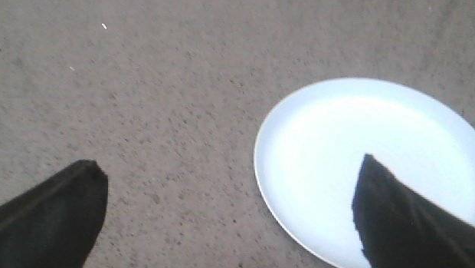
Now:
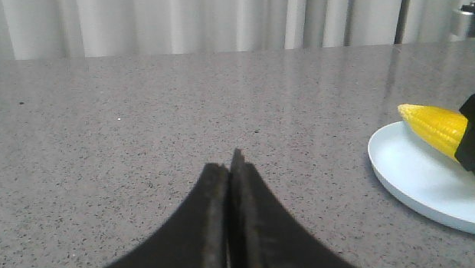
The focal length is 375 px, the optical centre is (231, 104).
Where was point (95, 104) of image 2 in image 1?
[88, 54]
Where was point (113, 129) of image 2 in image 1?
[110, 100]
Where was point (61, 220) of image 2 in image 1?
hidden
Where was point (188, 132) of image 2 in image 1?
[205, 108]
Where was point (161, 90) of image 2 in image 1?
[170, 27]
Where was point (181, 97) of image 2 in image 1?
[196, 40]
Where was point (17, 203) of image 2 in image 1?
out of view
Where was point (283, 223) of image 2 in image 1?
on the gripper
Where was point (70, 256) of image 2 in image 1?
out of view
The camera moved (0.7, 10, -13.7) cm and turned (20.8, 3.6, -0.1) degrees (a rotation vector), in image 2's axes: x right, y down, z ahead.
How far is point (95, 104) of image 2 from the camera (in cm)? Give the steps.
Match in image 1: (88, 54)
Lens distortion: small
With the camera's turn undone = (88, 54) rotated by (-20.8, -3.6, 0.1) degrees = (57, 192)
Shift in y = 192 - 104 = 88 px
Pixels from centre = 192 - 104 = 88 px
Depth = (focal length · move down - pixels from centre · move ahead) / shift = (375 · 10 - 88 · (-13.7)) / 88 = (3750 - (-1205.6)) / 88 = 4955.6 / 88 = 56.3 cm
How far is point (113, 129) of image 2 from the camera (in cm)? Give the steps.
Match in image 1: (110, 100)
Lens distortion: small
With the camera's turn undone = (110, 100) rotated by (-20.8, -3.6, 0.1) degrees = (74, 243)
Shift in y = 243 - 129 = 114 px
Pixels from centre = 243 - 104 = 139 px
Depth = (focal length · move down - pixels from centre · move ahead) / shift = (375 · 10 - 139 · (-13.7)) / 114 = (3750 - (-1904.3)) / 114 = 5654.3 / 114 = 49.6 cm
